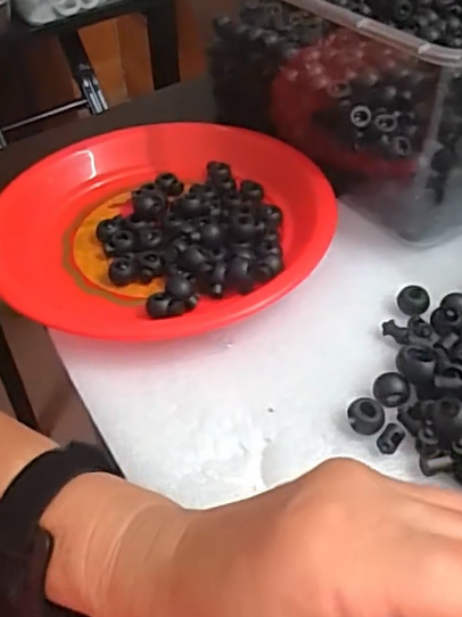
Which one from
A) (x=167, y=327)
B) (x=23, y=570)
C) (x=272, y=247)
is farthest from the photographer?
(x=272, y=247)

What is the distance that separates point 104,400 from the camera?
355 mm

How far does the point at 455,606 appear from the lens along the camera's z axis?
19.5 centimetres

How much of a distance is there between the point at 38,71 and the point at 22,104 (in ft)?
0.196

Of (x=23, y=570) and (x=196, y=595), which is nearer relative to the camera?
(x=196, y=595)

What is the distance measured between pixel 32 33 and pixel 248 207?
0.440m

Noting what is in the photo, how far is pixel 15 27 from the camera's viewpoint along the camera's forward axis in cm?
69.6

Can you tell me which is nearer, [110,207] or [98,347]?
[98,347]

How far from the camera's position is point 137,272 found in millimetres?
405

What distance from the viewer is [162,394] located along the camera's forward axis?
35.7cm

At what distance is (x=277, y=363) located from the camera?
1.217 feet

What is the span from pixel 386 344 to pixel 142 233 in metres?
0.168

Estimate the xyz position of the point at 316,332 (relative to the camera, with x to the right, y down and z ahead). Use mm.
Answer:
(49, 13, 386)

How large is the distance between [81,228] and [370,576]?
32.5 centimetres

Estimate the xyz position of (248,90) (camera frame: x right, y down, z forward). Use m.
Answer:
(0.014, -0.169, 0.497)

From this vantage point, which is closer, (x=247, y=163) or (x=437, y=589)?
(x=437, y=589)

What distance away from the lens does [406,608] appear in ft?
0.637

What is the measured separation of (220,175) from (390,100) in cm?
13.1

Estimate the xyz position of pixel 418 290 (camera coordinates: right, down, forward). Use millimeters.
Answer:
(108, -11, 390)

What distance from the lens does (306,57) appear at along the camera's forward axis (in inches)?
17.21

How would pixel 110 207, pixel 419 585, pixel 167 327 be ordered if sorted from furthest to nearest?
pixel 110 207 → pixel 167 327 → pixel 419 585

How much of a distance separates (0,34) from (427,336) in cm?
57.7

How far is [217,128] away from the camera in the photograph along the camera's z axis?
1.659ft
